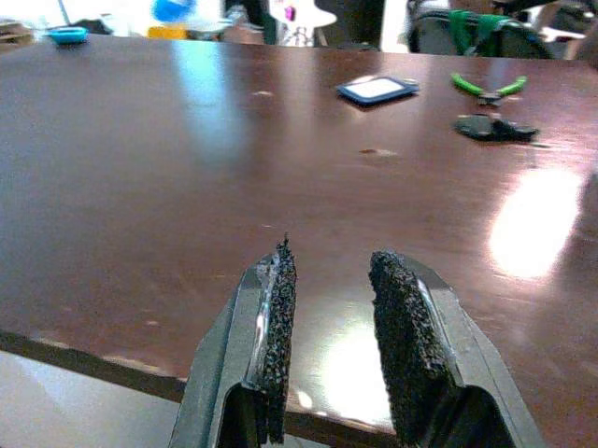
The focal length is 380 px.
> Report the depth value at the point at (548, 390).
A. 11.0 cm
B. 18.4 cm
B
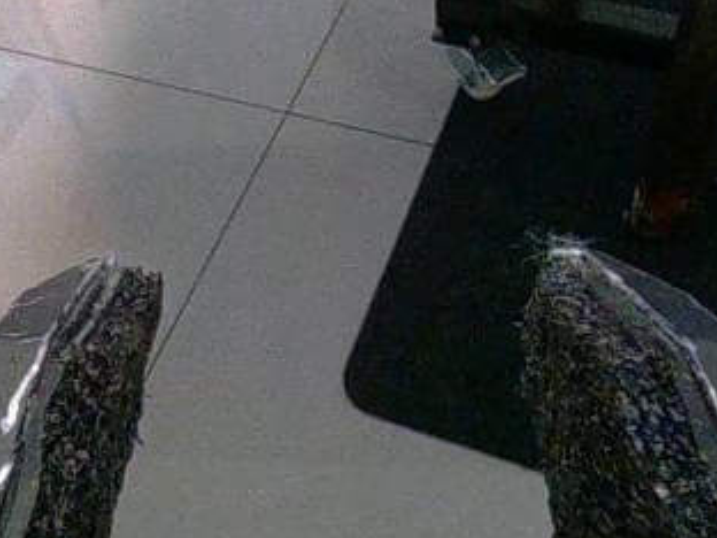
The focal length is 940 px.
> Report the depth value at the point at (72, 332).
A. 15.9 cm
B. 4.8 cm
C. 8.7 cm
C
